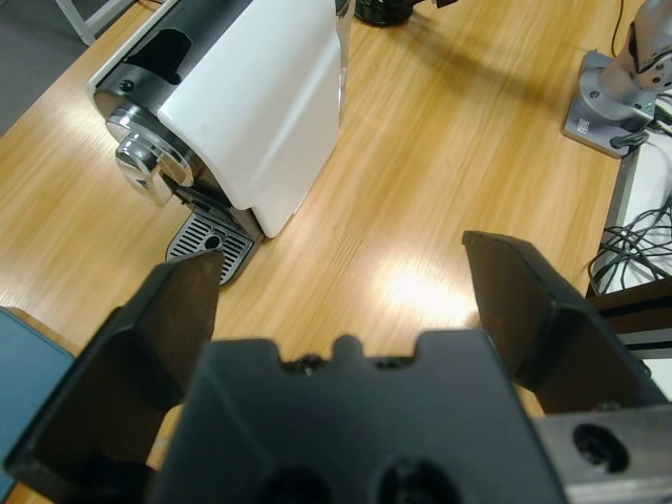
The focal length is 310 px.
Question: How far away does the point at <370, 91> sit from the point where this was shot, in cm? No need to be exact.
Answer: Roughly 47 centimetres

Question: I need to know if the point at <656, 69> is closer than 20 centimetres to the camera.
Answer: No

Question: How much more distant than the point at <53, 335> is the point at <567, 95>, in cm? No need to be exact.
Answer: Roughly 14 centimetres

Question: What is the depth value of the point at <328, 22>, in cm? No need to be exact.
Answer: Roughly 27 centimetres

Question: Estimate the camera's range to the point at <547, 137>. [cm] No need to be exact.
Answer: Roughly 46 centimetres

